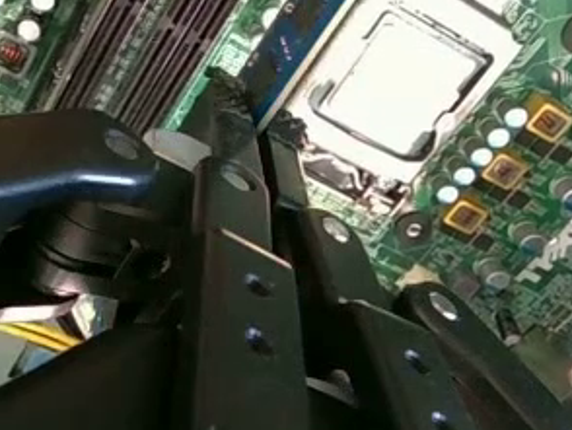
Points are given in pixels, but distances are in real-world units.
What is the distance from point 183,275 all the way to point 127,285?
0.015 meters

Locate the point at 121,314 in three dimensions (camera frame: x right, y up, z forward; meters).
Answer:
(-0.023, -0.014, 0.108)

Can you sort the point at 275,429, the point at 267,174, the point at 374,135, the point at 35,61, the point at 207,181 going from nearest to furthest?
the point at 275,429
the point at 207,181
the point at 267,174
the point at 35,61
the point at 374,135

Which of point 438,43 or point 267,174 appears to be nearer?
point 267,174

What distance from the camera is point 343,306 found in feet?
0.342

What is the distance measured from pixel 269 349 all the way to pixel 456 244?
179 mm

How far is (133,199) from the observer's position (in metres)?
0.108

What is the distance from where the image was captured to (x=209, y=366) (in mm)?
76

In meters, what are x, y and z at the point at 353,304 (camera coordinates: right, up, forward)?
(0.008, -0.012, 0.103)

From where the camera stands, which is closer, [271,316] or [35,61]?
[271,316]

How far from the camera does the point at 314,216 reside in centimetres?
12.8

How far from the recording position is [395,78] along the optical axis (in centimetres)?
21.3

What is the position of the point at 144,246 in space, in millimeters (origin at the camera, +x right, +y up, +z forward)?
(-20, -4, 109)

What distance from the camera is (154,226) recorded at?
109mm

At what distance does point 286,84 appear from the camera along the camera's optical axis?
0.528 feet

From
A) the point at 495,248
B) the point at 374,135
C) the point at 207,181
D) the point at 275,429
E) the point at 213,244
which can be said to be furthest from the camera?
the point at 495,248

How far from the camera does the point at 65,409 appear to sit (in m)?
0.070

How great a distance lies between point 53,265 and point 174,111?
0.379ft

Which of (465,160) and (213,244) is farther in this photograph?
(465,160)

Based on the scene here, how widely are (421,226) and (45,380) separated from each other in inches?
7.37

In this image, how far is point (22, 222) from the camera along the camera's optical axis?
0.331 feet

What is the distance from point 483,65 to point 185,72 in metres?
0.080

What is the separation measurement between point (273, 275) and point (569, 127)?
0.537 feet
